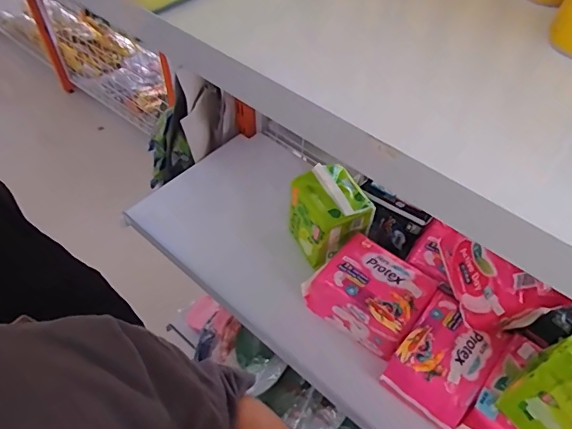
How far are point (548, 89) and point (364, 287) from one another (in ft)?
0.950

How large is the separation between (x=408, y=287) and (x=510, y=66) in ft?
0.899

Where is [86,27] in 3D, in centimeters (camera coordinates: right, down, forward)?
(-89.6, -84.2, 208.5)

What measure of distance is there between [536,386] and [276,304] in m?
0.433

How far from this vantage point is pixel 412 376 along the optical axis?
0.517 meters

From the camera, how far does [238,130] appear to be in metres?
0.860

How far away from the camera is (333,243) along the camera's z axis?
2.095ft

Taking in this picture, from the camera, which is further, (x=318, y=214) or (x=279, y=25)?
(x=318, y=214)

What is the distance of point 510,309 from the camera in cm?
49.0

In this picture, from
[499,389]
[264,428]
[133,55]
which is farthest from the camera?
[133,55]

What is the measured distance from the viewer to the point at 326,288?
0.574 meters

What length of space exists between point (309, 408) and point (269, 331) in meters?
0.155

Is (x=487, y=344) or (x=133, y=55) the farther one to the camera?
(x=133, y=55)

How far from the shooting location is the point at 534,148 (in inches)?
17.96

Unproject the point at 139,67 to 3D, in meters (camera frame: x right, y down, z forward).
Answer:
(-0.637, -0.639, 2.012)

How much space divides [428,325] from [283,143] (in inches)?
17.85

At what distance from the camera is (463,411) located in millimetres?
496

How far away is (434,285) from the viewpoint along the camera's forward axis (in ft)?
1.895

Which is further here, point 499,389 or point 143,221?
point 143,221

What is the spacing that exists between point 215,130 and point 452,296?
50.8 centimetres

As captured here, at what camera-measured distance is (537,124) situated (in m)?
0.440

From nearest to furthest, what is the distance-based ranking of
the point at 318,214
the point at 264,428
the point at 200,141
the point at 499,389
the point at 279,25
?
the point at 264,428 < the point at 279,25 < the point at 499,389 < the point at 318,214 < the point at 200,141

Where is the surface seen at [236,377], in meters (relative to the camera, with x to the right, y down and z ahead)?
(-0.041, 0.135, 0.383)
